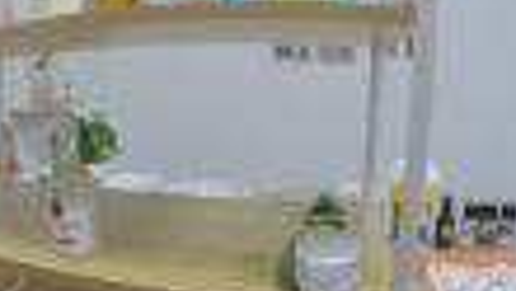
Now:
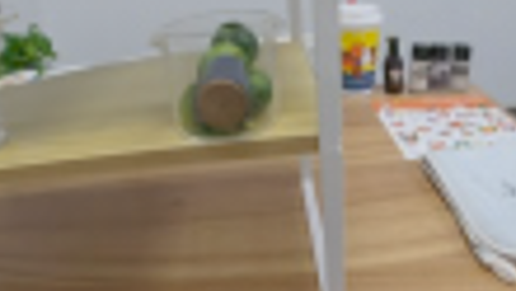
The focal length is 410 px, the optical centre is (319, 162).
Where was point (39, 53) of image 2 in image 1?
[102, 143]
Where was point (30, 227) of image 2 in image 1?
out of view
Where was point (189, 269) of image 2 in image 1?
out of view
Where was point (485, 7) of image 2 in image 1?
out of view
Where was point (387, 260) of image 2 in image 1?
out of view
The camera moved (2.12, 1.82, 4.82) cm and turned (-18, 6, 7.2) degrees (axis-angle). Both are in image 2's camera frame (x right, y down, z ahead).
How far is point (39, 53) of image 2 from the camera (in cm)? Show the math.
Same point in image 1: (102, 143)
Lens distortion: too large to triangulate
Estimated depth ≈ 120.0 cm
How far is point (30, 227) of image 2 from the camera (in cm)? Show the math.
Same point in image 1: out of view, so can't triangulate
Estimated depth ≈ 38.7 cm
